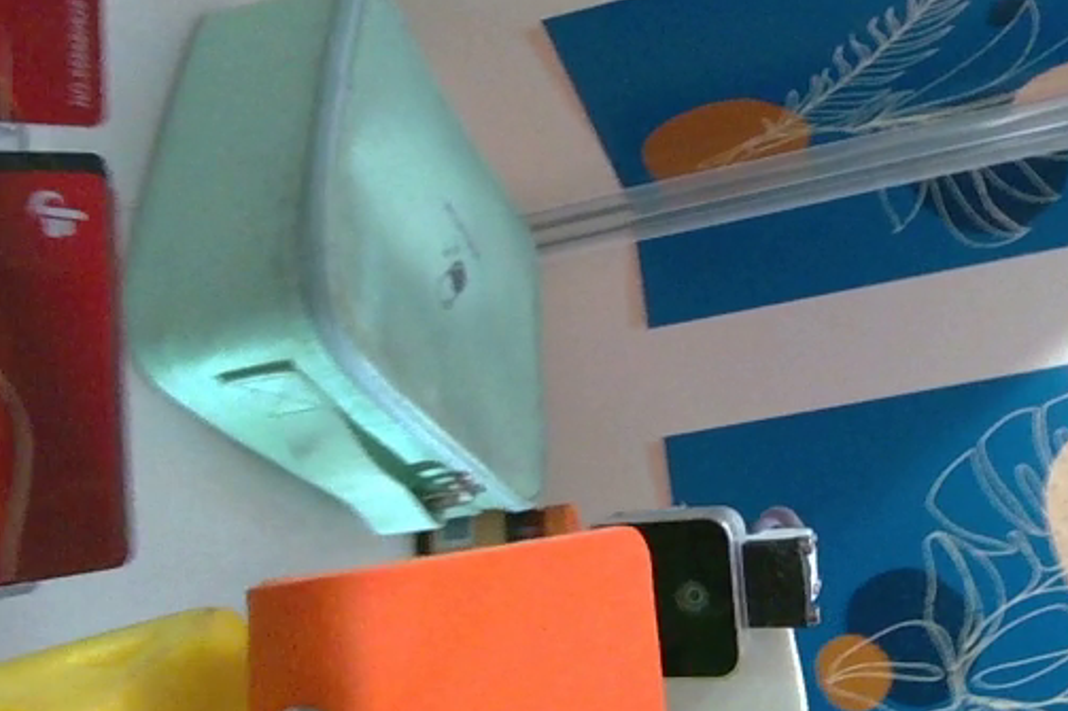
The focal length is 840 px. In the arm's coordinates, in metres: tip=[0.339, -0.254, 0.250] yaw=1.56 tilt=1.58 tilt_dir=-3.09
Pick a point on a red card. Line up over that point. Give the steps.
Red card: at (52, 467)
Spot straight below the gripper: (582, 665)
Error right in the picture ~ -0.011 m
Error up in the picture ~ 0.070 m
Picture right, in the arm's axes = (cos(yaw), sin(yaw)) = (cos(1.56), sin(1.56)) = (0.011, 1.000)
Picture up, in the arm's axes = (-sin(yaw), cos(yaw)) = (-1.000, 0.011)
Move = error right * picture right + error up * picture up = -0.011 * (0.011, 1.000) + 0.070 * (-1.000, 0.011) = (-0.070, -0.010) m
New position = tip + move = (0.339, -0.254) + (-0.070, -0.010) = (0.269, -0.264) m
Length of the move = sqrt((-0.070)**2 + (-0.010)**2) = 0.071 m
Lined up already (within 0.02 m)? 0.071 >= 0.02, so no
